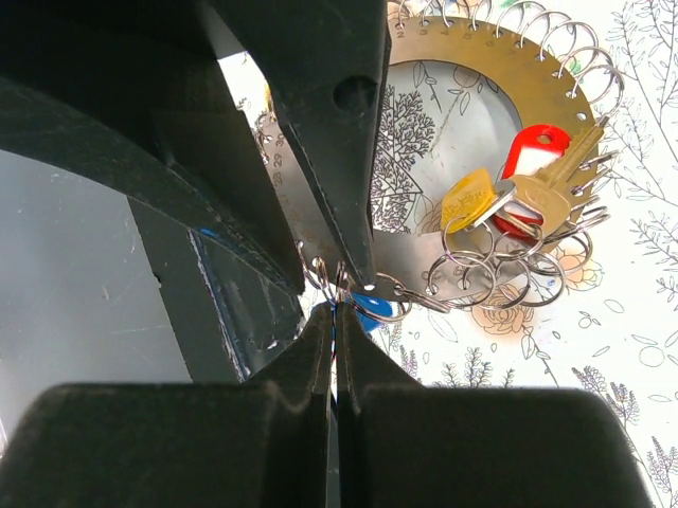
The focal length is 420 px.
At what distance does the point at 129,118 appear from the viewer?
0.225 feet

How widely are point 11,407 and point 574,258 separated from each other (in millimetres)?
623

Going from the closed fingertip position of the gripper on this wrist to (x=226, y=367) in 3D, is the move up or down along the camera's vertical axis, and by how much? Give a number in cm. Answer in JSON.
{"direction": "down", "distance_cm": 6.1}

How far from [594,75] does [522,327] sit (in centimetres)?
11.6

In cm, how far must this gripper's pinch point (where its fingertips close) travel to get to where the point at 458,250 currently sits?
4.9

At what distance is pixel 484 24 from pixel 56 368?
0.492 metres

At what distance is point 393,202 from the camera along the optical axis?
8.85 inches

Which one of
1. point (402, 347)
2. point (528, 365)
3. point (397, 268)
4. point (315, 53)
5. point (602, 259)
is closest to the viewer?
point (315, 53)

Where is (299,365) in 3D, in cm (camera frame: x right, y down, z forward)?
(-0.8, 2.3, 8.8)

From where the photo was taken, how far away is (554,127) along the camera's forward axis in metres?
0.157

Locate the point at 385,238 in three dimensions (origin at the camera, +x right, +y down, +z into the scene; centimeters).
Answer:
(1.8, -0.8, 16.1)

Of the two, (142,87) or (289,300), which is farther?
(289,300)

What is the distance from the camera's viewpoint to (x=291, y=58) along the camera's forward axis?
2.43 inches

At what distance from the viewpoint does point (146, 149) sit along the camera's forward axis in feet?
0.243

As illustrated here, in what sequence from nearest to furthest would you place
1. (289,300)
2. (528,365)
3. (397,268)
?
(397,268)
(528,365)
(289,300)

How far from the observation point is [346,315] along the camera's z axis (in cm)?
12.6

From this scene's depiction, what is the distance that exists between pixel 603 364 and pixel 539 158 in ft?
0.337

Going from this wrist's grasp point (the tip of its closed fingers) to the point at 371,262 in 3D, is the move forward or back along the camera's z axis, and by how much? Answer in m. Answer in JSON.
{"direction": "back", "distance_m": 0.020}

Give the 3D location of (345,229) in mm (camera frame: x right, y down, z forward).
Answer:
(2, -8, 110)

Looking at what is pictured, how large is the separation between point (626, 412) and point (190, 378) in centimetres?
28.5

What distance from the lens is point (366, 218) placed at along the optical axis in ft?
0.359

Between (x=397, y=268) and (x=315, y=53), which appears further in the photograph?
(x=397, y=268)

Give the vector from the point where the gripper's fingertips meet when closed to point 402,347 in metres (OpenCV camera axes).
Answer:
(0.037, 0.031, 0.085)

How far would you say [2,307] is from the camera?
47.6cm

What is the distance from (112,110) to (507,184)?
122 millimetres

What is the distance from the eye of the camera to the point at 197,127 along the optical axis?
0.089 meters

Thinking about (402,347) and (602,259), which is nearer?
(602,259)
